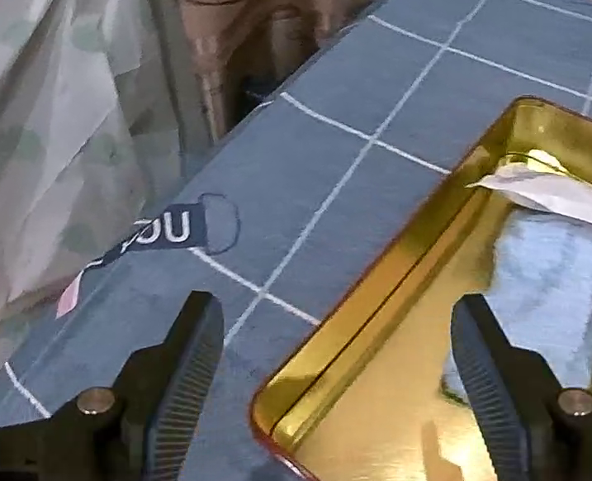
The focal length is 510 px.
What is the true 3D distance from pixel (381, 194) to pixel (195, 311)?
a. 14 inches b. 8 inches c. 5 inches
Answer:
b
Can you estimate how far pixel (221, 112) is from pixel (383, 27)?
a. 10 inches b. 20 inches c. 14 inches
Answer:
c
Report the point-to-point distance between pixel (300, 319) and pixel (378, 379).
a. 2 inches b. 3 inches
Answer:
a
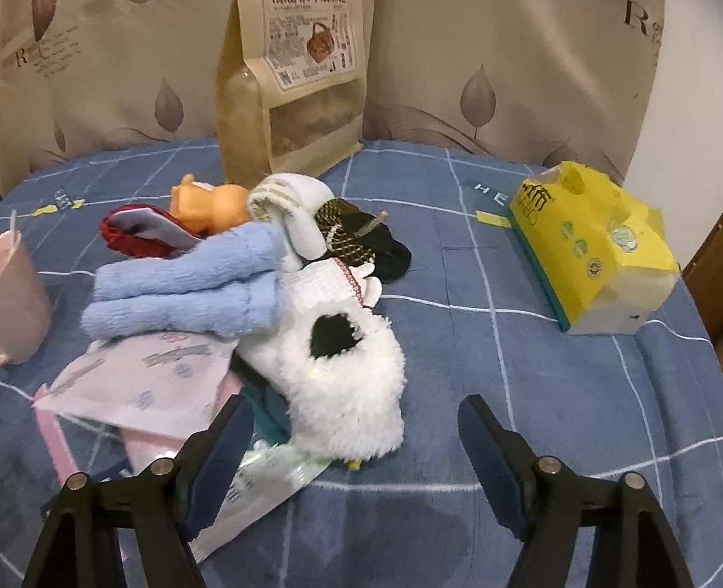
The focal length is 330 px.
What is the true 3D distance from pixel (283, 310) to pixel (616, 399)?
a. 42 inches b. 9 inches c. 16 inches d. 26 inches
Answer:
b
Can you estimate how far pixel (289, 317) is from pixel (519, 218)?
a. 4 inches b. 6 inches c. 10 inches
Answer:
c
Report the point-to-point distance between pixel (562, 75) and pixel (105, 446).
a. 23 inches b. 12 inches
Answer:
a
